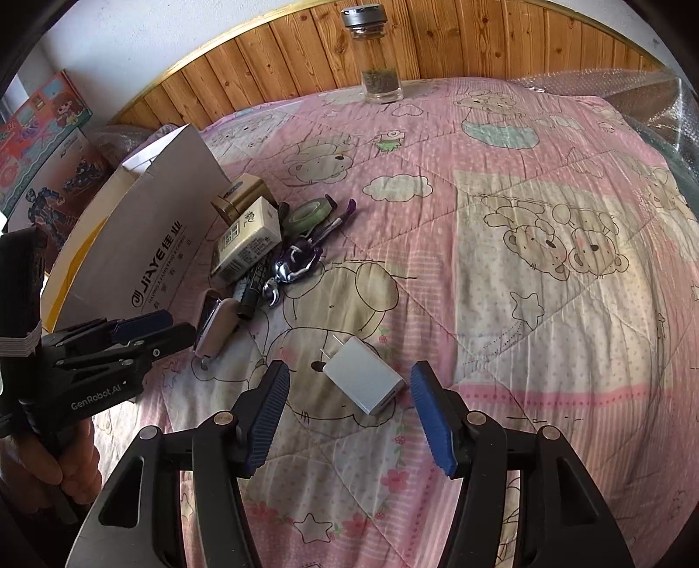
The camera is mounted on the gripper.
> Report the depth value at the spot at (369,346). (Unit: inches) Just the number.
7.1
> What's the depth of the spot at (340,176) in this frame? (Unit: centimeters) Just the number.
28.1
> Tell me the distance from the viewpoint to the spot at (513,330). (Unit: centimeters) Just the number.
15.8
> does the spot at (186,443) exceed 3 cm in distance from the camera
Yes
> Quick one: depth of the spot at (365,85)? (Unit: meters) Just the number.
0.356
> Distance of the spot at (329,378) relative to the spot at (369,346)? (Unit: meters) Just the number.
0.035
